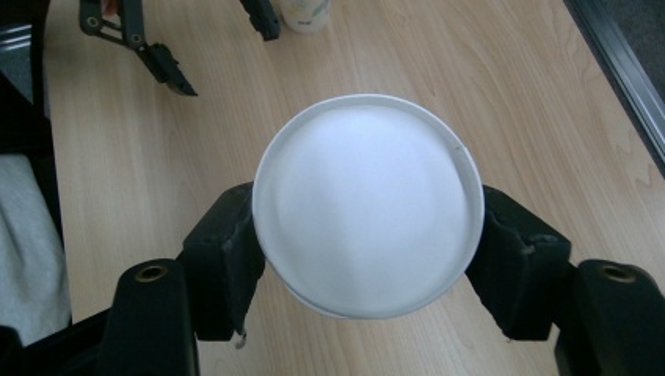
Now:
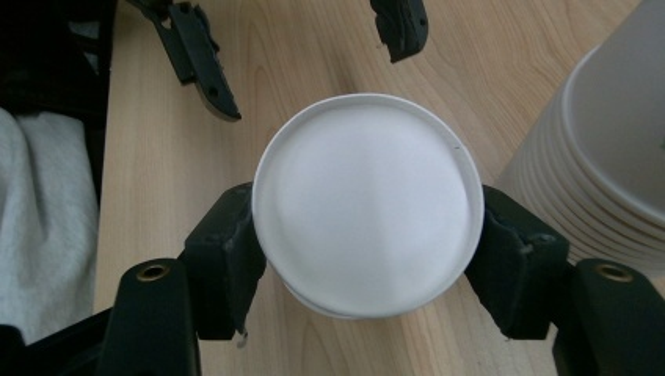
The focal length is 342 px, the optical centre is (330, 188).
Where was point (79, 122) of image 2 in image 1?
[25, 160]
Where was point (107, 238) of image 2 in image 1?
[73, 262]
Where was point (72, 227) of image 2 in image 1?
[44, 254]
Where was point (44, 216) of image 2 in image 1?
[20, 248]
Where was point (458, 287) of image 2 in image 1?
hidden
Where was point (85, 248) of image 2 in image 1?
[57, 268]
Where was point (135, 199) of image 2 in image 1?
[90, 234]
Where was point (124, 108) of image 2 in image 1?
[70, 162]
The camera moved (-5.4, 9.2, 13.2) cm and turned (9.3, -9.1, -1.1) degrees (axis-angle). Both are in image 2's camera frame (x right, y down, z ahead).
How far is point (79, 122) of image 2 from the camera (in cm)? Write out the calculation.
Match in image 1: (25, 160)
Lens distortion: small
Without the rotation = (25, 160) rotated by (-9.3, 9.1, 1.1) degrees = (111, 211)
Disparity in y = 211 - 122 = 89 px
Pixels from centre = 211 - 188 = 23 px
Depth = (focal length · move down - pixels from centre · move ahead) / disparity = (342 · 9.2 - 23 · 13.2) / 89 = (3146.4 - 303.6) / 89 = 2842.8 / 89 = 31.9 cm
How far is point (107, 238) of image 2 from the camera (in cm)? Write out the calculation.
Match in image 1: (73, 262)
Lens distortion: small
Without the rotation = (73, 262) rotated by (-9.3, 9.1, 1.1) degrees = (139, 308)
Disparity in y = 308 - 238 = 70 px
Pixels from centre = 308 - 188 = 120 px
Depth = (focal length · move down - pixels from centre · move ahead) / disparity = (342 · 9.2 - 120 · 13.2) / 70 = (3146.4 - 1584) / 70 = 1562.4 / 70 = 22.3 cm
